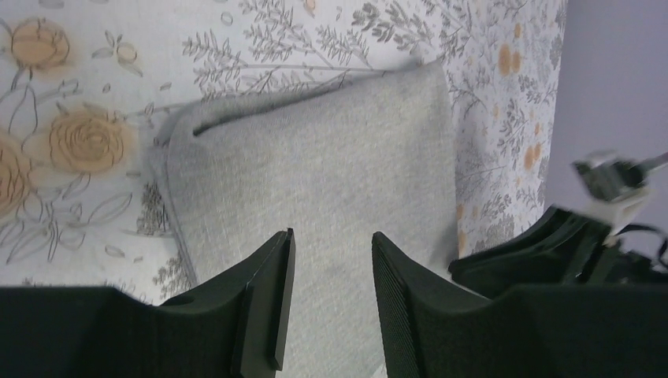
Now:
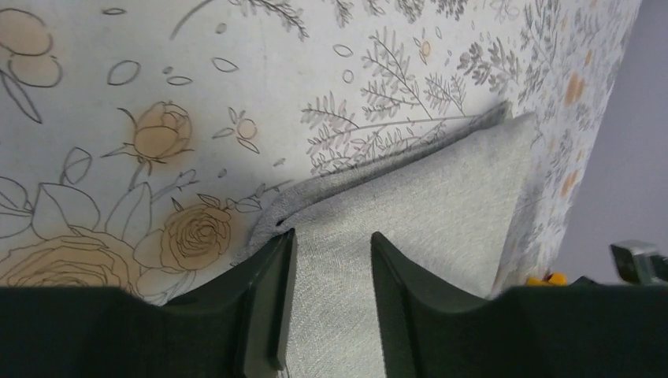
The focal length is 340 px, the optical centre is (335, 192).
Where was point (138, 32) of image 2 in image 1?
out of view
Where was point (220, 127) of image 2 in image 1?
[99, 47]
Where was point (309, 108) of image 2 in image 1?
[189, 41]
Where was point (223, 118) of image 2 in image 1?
[100, 41]
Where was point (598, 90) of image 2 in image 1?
[541, 64]
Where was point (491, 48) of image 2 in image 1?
[388, 9]
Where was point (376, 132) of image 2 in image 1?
[269, 72]
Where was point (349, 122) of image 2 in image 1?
[236, 59]
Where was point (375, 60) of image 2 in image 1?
[254, 7]
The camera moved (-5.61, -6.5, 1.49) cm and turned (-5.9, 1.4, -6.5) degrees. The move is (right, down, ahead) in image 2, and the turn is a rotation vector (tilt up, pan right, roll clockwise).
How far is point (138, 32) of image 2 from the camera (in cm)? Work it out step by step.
Same point in image 1: out of view, so can't triangulate
Estimated depth ~ 9.4 cm
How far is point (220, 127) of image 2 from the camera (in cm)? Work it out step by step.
Same point in image 1: (99, 47)
Lens distortion: small
Without the rotation = (99, 47) rotated by (5.9, -1.4, 6.5) degrees = (94, -28)
Parallax in y = -28 - 127 = -155 px
Pixels from centre = -28 - 192 = -220 px
Depth = (focal length * move down - pixels from centre * move ahead) / parallax = (340 * (-6.5) - (-220) * 1.49) / (-155) = (-2210 - (-327.8)) / (-155) = -1882.2 / (-155) = 12.1 cm
